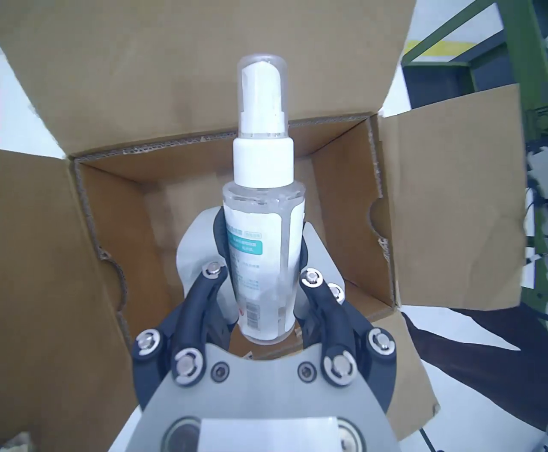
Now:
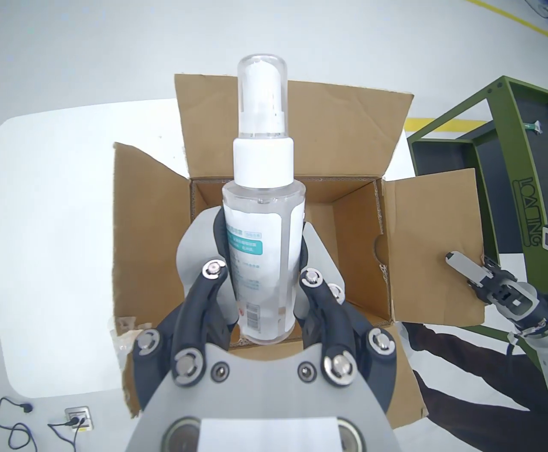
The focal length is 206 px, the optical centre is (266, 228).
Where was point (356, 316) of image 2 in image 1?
on the gripper
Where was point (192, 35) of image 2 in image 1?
out of view
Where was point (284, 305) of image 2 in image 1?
moved
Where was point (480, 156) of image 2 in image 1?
[476, 82]
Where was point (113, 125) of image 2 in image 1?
out of view
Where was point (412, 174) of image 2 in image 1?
[408, 107]
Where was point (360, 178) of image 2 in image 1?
[347, 117]
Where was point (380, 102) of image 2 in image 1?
out of view
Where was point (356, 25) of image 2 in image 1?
out of view
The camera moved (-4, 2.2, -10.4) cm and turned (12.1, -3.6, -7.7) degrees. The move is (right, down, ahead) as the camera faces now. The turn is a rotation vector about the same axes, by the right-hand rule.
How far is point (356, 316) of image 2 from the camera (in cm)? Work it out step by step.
Match in image 1: it moves with the camera, so can't triangulate
Estimated depth ≈ 8.4 cm
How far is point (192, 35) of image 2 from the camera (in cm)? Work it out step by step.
Match in image 1: out of view, so can't triangulate
Estimated depth ≈ 112.2 cm
